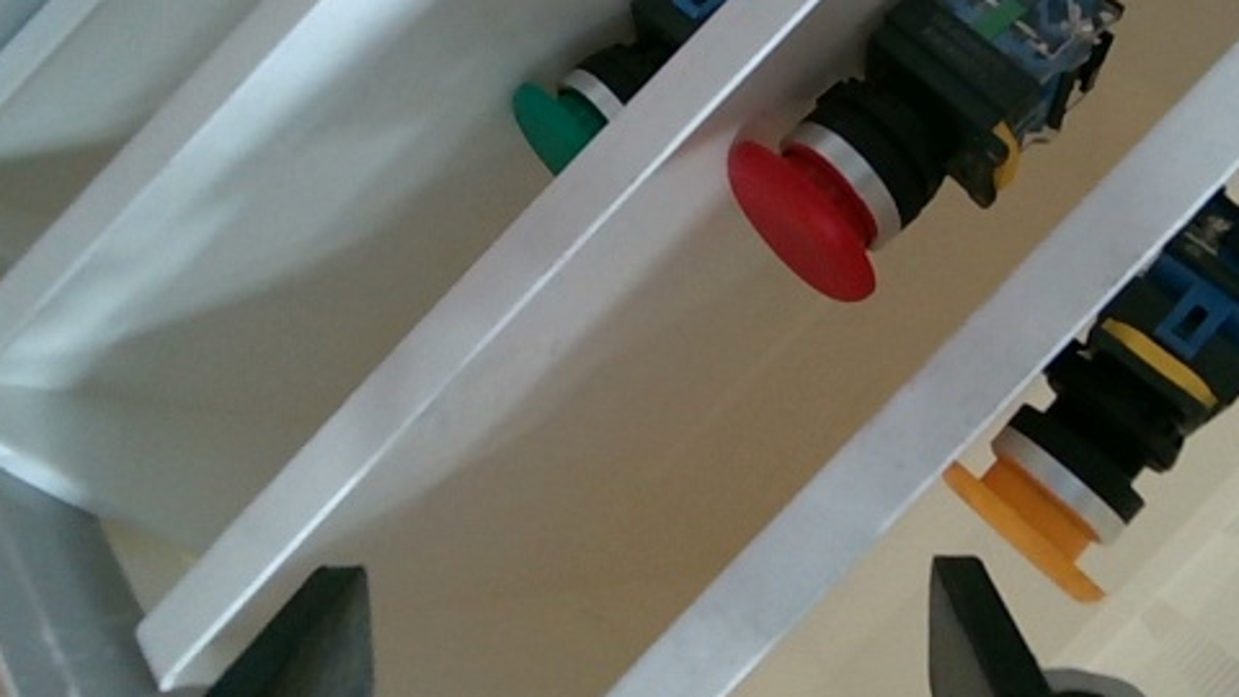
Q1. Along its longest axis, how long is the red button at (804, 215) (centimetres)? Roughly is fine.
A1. 4 centimetres

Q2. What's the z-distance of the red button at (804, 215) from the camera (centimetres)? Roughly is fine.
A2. 19 centimetres

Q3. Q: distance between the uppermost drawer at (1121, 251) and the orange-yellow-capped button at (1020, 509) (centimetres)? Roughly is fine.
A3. 6 centimetres

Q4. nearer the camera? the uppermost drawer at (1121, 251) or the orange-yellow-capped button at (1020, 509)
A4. the uppermost drawer

